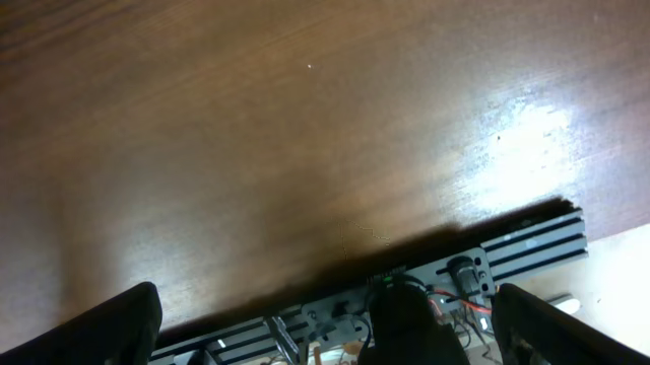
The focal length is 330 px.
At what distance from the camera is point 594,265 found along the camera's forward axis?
36.6 cm

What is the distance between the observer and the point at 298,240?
353mm

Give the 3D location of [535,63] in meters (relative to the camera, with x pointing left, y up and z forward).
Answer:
(-0.188, 0.104, 0.286)

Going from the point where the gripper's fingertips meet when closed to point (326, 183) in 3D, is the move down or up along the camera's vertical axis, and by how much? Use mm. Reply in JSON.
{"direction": "up", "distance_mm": 33}

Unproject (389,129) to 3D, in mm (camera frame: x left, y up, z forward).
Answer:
(-63, 49, 308)

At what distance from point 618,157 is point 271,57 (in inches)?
13.58

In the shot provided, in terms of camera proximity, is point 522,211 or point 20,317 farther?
point 20,317

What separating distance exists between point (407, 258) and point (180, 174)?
253 mm

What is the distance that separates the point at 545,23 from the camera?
27.5 cm

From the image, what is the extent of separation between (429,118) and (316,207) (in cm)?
13.9

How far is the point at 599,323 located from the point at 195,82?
533 millimetres

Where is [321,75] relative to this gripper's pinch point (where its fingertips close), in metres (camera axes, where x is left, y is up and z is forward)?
(0.000, 0.128, 0.196)

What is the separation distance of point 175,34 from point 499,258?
0.367 metres

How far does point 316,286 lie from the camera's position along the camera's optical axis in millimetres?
375

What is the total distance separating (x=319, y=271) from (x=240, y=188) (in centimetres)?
12.8

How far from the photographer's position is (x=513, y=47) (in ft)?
0.925

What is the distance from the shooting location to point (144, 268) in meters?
0.368

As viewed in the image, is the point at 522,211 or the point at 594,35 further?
the point at 522,211

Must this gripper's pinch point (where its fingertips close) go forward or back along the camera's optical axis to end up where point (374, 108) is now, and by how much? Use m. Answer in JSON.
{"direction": "forward", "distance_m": 0.207}

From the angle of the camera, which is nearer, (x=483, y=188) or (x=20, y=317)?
(x=483, y=188)

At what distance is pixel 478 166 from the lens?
1.057 ft

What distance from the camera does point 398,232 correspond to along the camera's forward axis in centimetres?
34.9

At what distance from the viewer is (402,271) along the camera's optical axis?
33.3 cm

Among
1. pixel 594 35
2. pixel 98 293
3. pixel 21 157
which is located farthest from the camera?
pixel 98 293

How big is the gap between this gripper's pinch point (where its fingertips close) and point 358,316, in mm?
292

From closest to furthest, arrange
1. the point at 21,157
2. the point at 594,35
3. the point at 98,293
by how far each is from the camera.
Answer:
the point at 594,35 < the point at 21,157 < the point at 98,293

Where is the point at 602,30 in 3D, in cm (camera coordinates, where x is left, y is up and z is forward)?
(-23.8, 12.8, 27.7)
